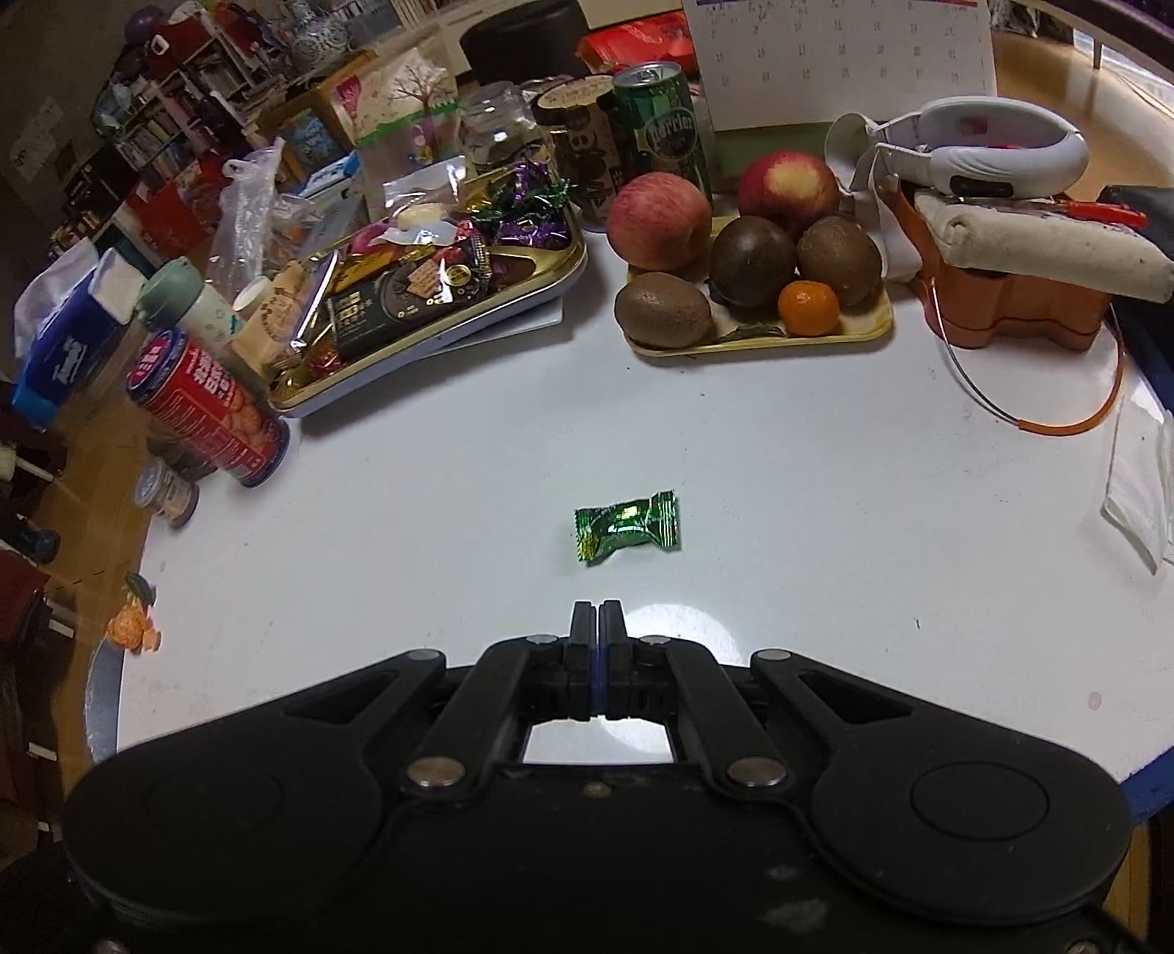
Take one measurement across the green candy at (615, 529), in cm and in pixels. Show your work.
True size ≈ 5.9 cm
Endpoints: (575, 537), (679, 518)
Size in the image = √((679 − 575)² + (537 − 518)²) = 106 px
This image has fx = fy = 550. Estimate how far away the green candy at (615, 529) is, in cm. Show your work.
Depth = focal length × true size ÷ size in the image = 550 × 5.9 ÷ 106 = 30.6 cm
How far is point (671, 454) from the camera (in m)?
0.328
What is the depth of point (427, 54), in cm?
44.9
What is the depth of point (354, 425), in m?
0.427
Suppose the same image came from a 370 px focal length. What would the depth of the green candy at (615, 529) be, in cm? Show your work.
Depth = focal length × true size ÷ size in the image = 370 × 5.9 ÷ 106 = 20.6 cm
